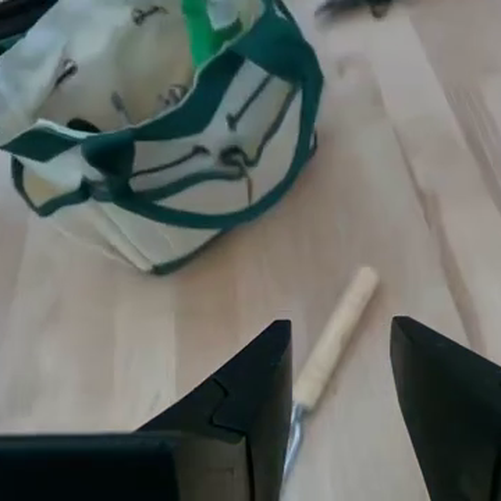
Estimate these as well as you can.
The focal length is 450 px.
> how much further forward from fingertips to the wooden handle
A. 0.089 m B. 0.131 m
B
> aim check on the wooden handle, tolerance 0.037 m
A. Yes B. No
B
